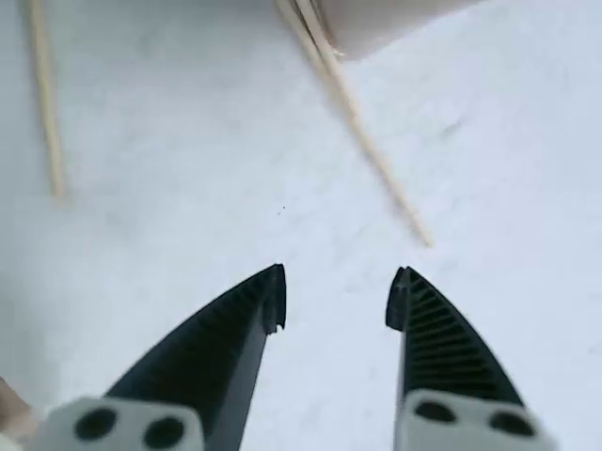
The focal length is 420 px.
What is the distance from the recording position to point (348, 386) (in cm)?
25.6

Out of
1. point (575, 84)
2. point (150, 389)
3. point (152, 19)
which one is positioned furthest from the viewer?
point (575, 84)

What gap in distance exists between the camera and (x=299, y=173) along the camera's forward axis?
0.220 metres

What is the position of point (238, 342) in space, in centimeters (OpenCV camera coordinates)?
(-1.7, 2.8, 10.0)

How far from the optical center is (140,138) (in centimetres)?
19.7

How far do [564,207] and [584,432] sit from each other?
0.182 metres

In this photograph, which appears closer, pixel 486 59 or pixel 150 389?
pixel 150 389

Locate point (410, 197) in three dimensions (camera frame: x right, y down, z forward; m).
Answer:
(0.057, -0.016, 0.239)

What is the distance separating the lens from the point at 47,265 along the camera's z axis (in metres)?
0.198

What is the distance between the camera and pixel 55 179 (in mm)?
191

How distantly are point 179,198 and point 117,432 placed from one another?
14.9cm

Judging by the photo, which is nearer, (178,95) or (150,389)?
(150,389)

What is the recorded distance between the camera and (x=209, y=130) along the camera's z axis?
20.4 cm

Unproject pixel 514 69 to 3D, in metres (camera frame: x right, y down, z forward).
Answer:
(0.115, -0.088, 0.240)

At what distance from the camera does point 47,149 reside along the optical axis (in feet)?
0.616

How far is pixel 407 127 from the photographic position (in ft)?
0.756

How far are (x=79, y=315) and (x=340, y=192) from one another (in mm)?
144

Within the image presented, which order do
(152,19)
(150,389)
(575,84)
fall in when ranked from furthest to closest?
(575,84) → (152,19) → (150,389)

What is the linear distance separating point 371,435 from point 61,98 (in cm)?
25.2

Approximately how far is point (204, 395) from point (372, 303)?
0.571 feet

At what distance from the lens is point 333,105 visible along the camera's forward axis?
21.7 cm

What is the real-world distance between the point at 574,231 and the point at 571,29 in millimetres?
123

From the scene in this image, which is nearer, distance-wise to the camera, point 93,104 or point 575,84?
point 93,104
